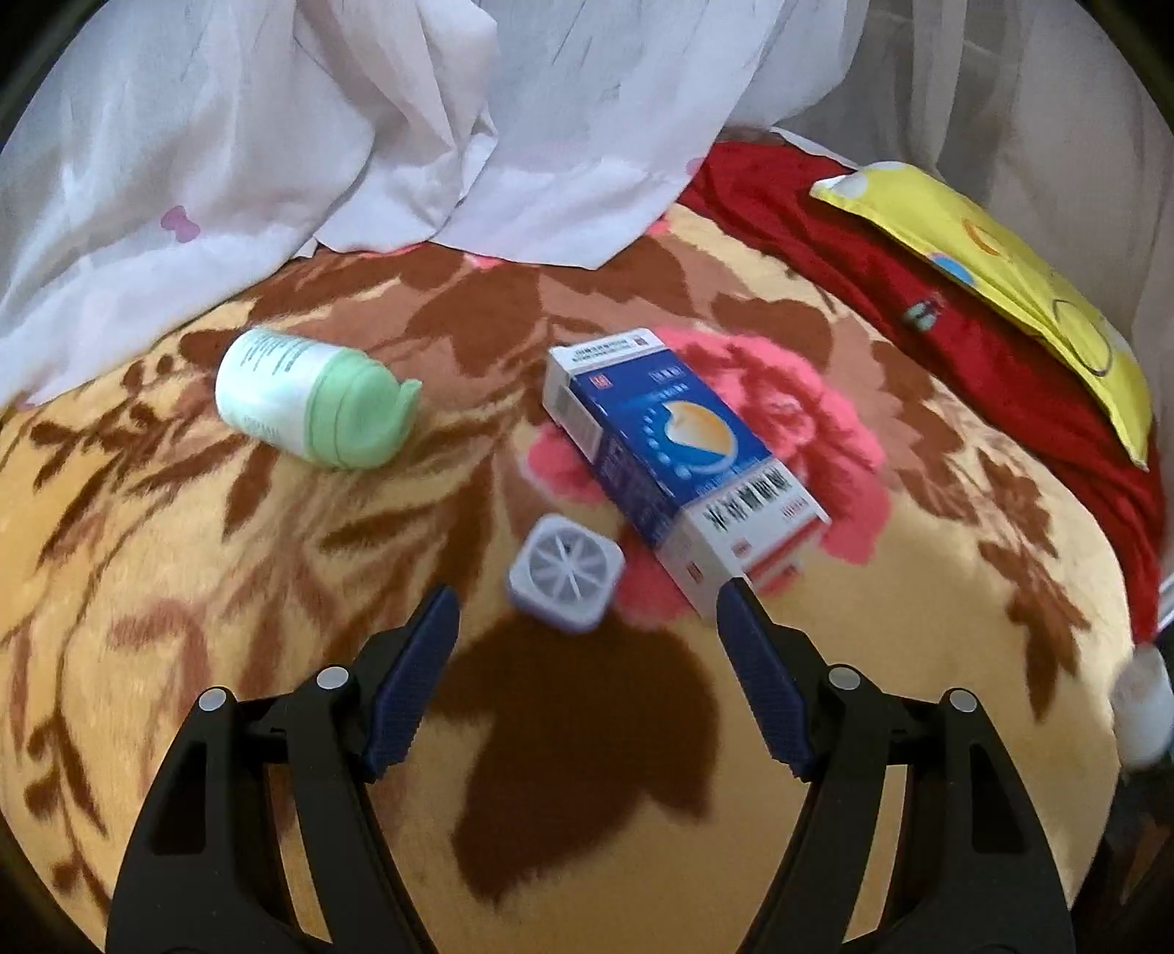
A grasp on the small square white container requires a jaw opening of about 0.032 m.
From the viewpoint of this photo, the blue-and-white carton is 0.148 m away.
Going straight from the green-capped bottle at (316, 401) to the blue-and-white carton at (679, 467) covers 0.128 m.
